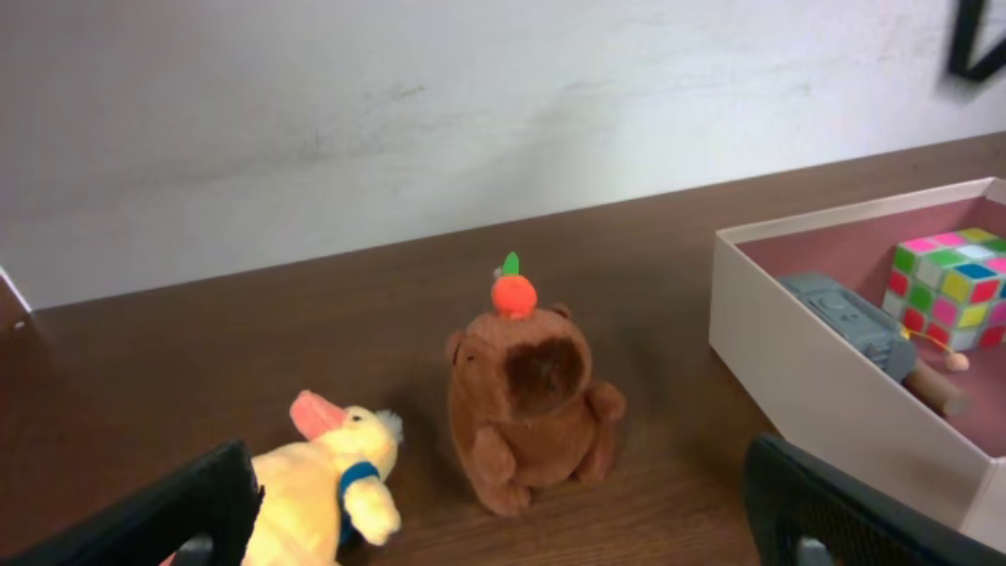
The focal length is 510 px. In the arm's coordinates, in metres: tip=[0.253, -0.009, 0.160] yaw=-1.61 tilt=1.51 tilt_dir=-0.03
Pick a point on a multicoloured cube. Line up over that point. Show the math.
Multicoloured cube: pixel (945, 297)
Spot straight below the gripper: below the picture
Offset right in the picture ≈ 0.260 m
Offset up in the picture ≈ 0.207 m
Picture right, in the arm's axes = (cos(yaw), sin(yaw)) = (cos(-1.61), sin(-1.61)) = (-0.039, -0.999)
Picture up, in the arm's axes = (-sin(yaw), cos(yaw)) = (0.999, -0.039)
Move = offset right · picture right + offset up · picture up = 0.260 · (-0.039, -0.999) + 0.207 · (0.999, -0.039) = (0.197, -0.268) m
Goal = tip + move = (0.253, -0.009) + (0.197, -0.268) = (0.450, -0.277) m
Length of the move = √(0.197² + (-0.268)²) = 0.333 m
Lined up already (within 0.02 m)? 0.333 ≥ 0.02, so no
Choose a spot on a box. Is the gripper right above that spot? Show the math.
Box: pixel (837, 406)
Spot straight below the gripper: below the picture
Offset right in the picture ≈ 0.141 m
Offset up in the picture ≈ 0.114 m
Picture right, in the arm's axes = (cos(yaw), sin(yaw)) = (cos(-1.61), sin(-1.61)) = (-0.039, -0.999)
Picture up, in the arm's axes = (-sin(yaw), cos(yaw)) = (0.999, -0.039)
Move = offset right · picture right + offset up · picture up = 0.141 · (-0.039, -0.999) + 0.114 · (0.999, -0.039) = (0.108, -0.145) m
Goal = tip + move = (0.253, -0.009) + (0.108, -0.145) = (0.361, -0.154) m
Length of the move = √(0.108² + (-0.145)²) = 0.181 m
Lined up (within 0.02 m)? 0.181 ≥ 0.02, so no
